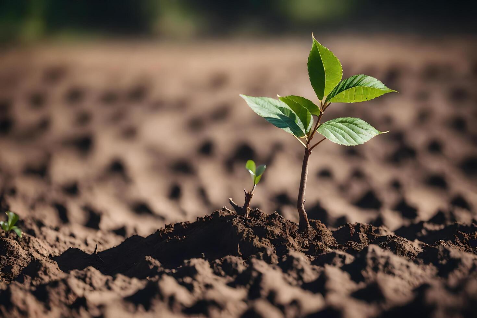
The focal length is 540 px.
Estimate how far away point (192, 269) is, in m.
0.40
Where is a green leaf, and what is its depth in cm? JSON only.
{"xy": [358, 89], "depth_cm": 42.7}
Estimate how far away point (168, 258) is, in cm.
45.2
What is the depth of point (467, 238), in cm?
49.3
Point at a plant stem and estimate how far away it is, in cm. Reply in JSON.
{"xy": [305, 173], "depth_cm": 46.3}
